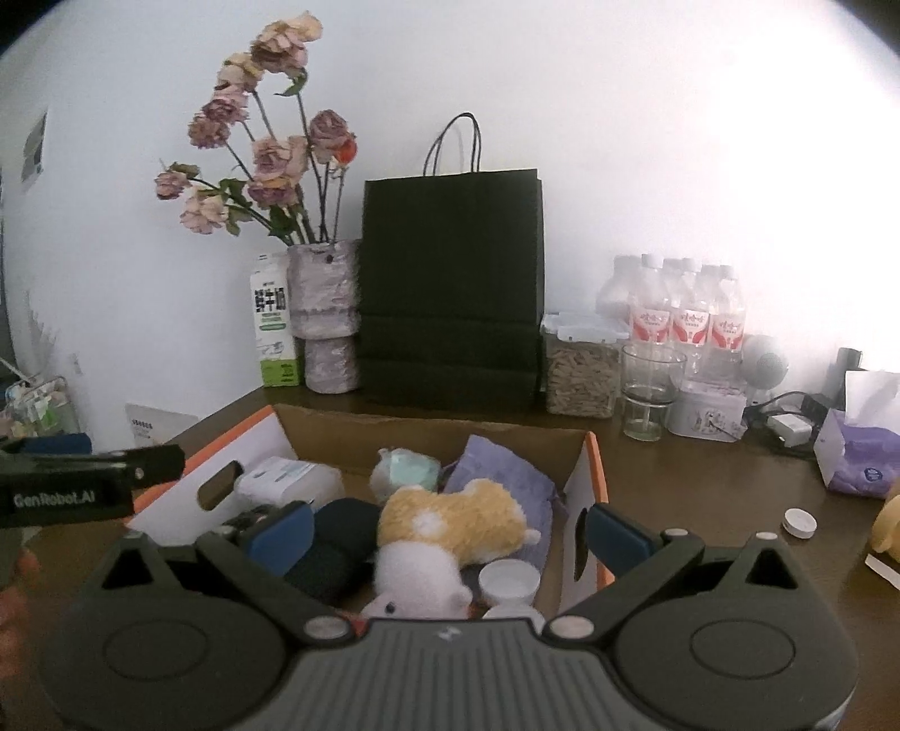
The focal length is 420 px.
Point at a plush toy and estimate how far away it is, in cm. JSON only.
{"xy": [479, 524], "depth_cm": 26.8}
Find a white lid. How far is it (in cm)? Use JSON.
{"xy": [798, 521], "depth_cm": 29.5}
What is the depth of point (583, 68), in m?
0.455
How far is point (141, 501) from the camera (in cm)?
25.1
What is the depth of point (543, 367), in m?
0.559
